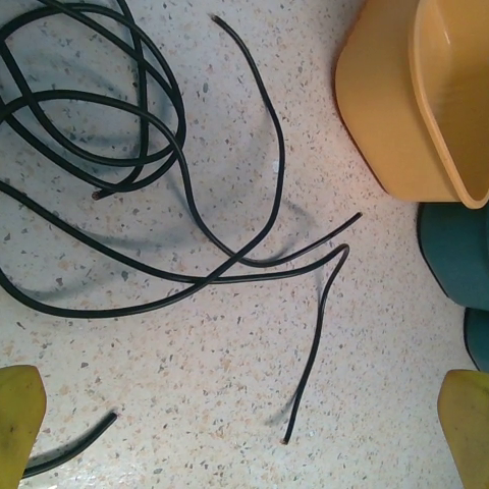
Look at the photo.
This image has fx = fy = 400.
Question: Is the yellow tub at x=430, y=76 leftwards compared to the claw? Return a boolean.
Answer: false

Question: What advance is still needed to bring the fingertips level with the yellow tub at x=430, y=76? In cm, please.
Answer: 36.0

Question: Tell me whether the hand should shift up or down, as the wrist camera sees it, to point at the yellow tub at x=430, y=76.
Answer: up

